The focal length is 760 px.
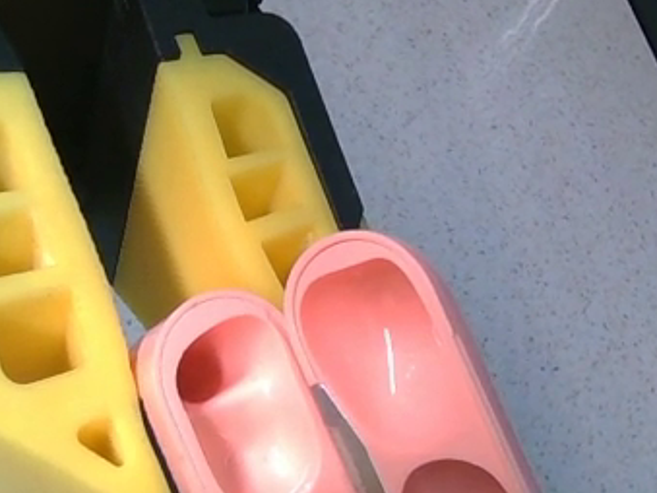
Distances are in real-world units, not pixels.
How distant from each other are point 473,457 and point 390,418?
0.01 metres

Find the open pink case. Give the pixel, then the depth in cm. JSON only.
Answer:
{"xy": [378, 354], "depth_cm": 10.1}

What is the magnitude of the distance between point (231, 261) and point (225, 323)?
0.01 m

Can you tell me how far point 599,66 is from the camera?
718mm

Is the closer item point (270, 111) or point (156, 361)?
point (156, 361)

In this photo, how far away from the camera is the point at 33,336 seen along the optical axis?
0.10 m

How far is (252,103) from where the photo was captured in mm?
121

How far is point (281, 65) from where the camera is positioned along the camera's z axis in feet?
0.41

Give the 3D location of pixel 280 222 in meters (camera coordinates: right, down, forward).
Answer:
(-0.007, -0.004, 0.118)

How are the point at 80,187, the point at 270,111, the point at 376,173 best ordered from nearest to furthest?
the point at 270,111 → the point at 80,187 → the point at 376,173

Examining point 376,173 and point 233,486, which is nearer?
point 233,486

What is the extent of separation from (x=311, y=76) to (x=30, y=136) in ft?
0.15

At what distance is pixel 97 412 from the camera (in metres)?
0.10

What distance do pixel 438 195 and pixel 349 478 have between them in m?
0.48

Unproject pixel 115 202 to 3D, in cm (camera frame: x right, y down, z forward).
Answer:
(-3.9, -0.8, 14.6)

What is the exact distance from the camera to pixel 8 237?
100mm

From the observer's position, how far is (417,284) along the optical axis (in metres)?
0.10

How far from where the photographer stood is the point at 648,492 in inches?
19.55
